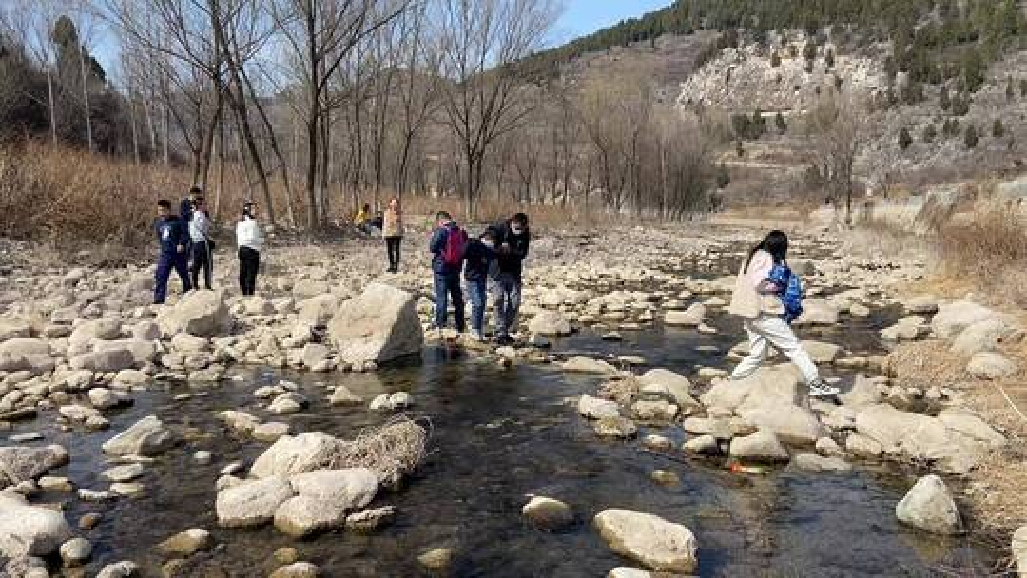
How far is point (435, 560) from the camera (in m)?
5.324
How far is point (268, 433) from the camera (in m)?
7.773
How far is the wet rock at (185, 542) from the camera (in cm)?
537.1
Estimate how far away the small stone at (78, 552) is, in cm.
510.5
